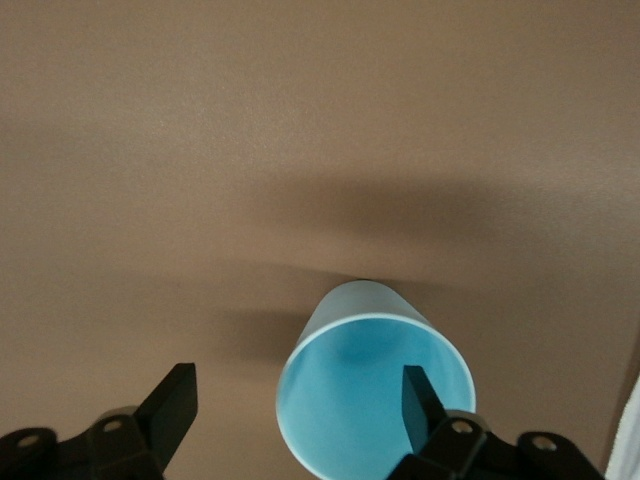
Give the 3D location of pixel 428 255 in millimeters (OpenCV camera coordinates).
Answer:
(59, 6, 216)

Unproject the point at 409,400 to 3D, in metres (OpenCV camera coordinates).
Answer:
(0.031, 0.056, 0.139)

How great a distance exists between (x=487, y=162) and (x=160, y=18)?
18.7 cm

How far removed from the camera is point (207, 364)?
23.0 cm

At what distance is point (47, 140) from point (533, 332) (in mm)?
293

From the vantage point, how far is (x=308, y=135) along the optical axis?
20.6cm

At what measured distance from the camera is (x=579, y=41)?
0.195 m

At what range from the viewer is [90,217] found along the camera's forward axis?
0.216 m

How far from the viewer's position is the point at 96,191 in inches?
8.42

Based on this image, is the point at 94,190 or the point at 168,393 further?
the point at 94,190

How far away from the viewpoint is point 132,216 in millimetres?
216

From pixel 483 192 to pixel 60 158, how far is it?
232 mm

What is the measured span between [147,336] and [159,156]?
0.105 metres

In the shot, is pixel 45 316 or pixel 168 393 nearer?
pixel 168 393

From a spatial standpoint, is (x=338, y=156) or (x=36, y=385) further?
(x=36, y=385)

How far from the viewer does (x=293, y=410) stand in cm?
15.8

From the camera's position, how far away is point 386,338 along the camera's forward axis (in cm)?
22.5

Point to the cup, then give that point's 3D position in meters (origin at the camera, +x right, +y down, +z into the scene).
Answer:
(372, 390), at (0.026, 0.078, 0.206)
